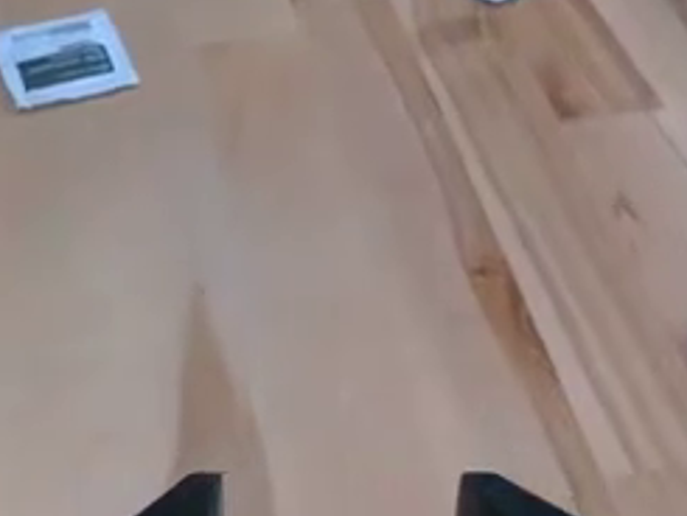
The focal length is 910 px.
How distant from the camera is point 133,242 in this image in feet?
1.01

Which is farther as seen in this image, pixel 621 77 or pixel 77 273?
pixel 621 77

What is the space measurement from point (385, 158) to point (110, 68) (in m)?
0.12

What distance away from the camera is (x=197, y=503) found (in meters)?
0.09

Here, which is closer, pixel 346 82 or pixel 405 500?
pixel 405 500

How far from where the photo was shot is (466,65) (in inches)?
15.17

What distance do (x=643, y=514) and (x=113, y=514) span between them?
145 millimetres

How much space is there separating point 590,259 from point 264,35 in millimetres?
169

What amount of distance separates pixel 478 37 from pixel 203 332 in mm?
191

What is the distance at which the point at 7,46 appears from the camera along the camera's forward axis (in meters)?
0.38

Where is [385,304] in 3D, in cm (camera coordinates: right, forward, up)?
(1.3, 29.7, -1.6)

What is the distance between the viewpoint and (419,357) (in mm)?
283

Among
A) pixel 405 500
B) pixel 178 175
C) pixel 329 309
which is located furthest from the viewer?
pixel 178 175

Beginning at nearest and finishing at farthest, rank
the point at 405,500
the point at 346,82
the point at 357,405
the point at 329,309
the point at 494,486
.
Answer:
the point at 494,486 → the point at 405,500 → the point at 357,405 → the point at 329,309 → the point at 346,82

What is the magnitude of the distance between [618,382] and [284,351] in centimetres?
10.2

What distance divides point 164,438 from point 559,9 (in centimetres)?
26.6

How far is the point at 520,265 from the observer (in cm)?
31.1

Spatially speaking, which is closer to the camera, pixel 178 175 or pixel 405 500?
pixel 405 500

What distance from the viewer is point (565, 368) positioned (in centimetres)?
28.3

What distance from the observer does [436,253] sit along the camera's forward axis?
1.029 ft

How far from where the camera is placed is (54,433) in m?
0.26

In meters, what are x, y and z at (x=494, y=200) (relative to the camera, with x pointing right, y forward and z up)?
(0.053, 0.332, 0.019)

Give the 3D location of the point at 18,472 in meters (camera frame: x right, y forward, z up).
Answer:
(-0.093, 0.247, -0.061)
